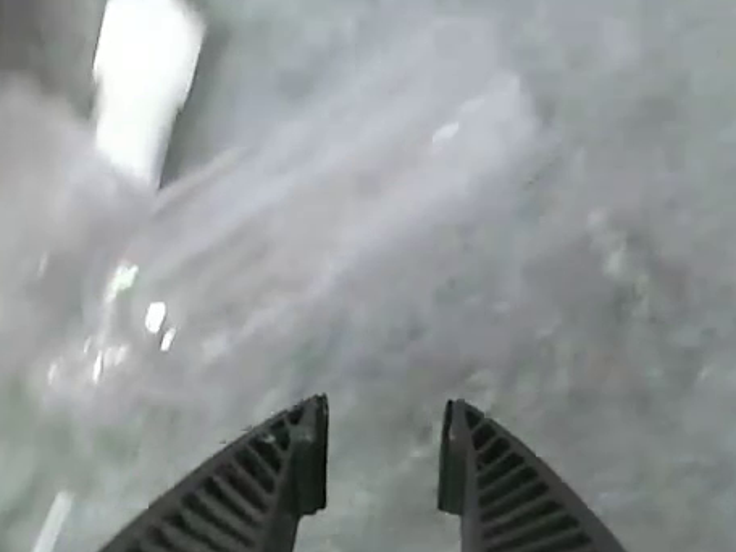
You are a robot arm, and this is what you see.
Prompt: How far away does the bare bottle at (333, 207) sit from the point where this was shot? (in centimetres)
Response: 18.3 centimetres

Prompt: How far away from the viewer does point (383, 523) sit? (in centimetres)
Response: 16.1 centimetres

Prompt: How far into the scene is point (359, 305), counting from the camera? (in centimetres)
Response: 17.5 centimetres

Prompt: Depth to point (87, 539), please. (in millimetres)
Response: 163 millimetres

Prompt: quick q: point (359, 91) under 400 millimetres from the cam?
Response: yes

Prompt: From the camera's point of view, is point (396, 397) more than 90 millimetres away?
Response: yes

